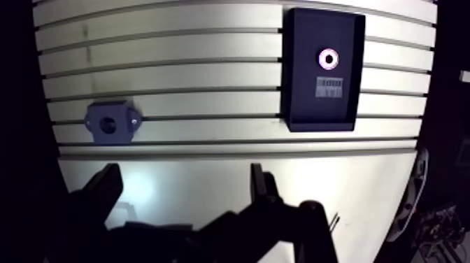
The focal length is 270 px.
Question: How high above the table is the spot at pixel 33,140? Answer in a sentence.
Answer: Its height is 6.3 cm.

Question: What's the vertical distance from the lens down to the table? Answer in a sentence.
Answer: It's 44.6 cm up.

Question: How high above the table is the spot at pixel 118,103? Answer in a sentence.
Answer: It's 1.8 cm up.

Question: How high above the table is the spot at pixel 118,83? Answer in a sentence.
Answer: Its height is 0.0 cm.

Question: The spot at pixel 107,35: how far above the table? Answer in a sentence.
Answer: Its height is 0.0 cm.

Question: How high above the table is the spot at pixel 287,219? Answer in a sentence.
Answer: Its height is 35.2 cm.

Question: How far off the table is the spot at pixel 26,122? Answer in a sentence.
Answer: Its height is 7.1 cm.

